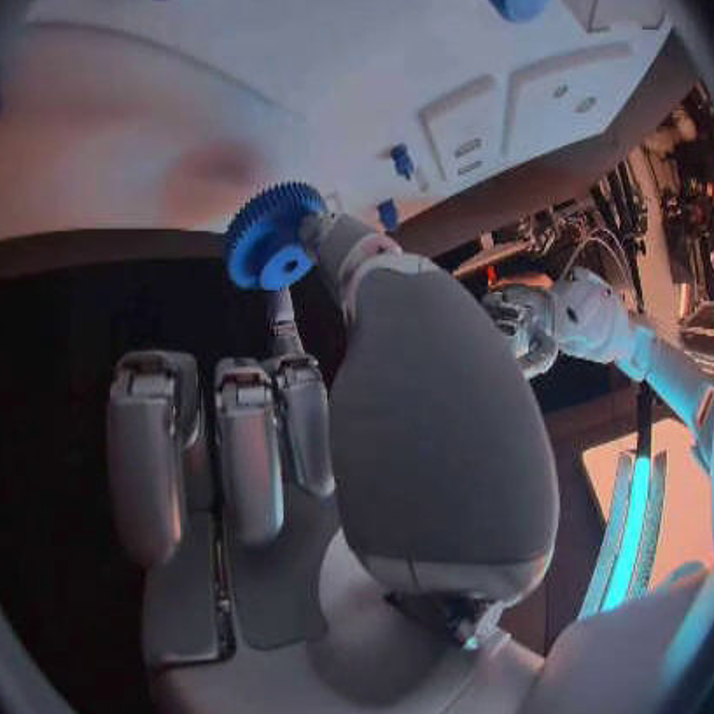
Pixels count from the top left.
(1) Pixel (345, 86) — depth?
Solution: Estimated at 3.2 in.
(2) Pixel (413, 181) — depth?
Solution: Estimated at 7.8 in.
(3) Pixel (380, 81) — depth?
Solution: Estimated at 3.3 in.
(4) Pixel (233, 84) — depth?
Solution: Estimated at 2.4 in.
(5) Pixel (475, 153) — depth?
Solution: Estimated at 6.3 in.
(6) Pixel (469, 170) — depth?
Solution: Estimated at 7.4 in.
(7) Quick one: depth of pixel (312, 105)?
Solution: About 3.4 in from the camera.
(8) How far is it from pixel (380, 81) over to pixel (469, 170)?
Solution: Roughly 5.9 in in a straight line.
